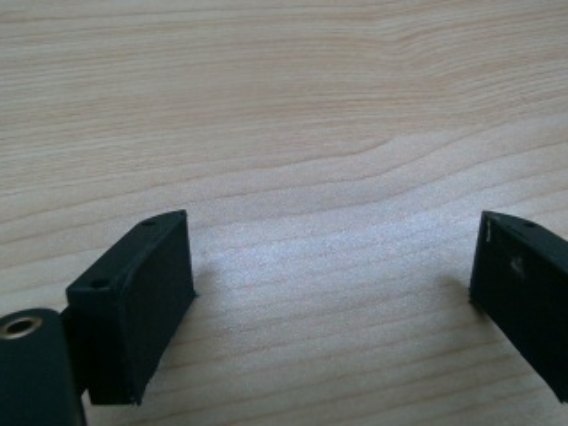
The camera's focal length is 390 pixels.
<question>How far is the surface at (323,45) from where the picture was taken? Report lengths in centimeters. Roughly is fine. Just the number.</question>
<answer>15</answer>
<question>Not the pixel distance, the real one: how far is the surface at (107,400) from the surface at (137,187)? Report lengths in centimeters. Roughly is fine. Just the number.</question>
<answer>7</answer>
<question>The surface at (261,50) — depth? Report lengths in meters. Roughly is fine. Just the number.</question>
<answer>0.15</answer>
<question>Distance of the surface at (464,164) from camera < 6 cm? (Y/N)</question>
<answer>N</answer>
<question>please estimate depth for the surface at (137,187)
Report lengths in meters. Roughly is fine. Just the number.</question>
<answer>0.12</answer>
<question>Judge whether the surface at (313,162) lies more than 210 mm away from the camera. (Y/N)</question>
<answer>N</answer>
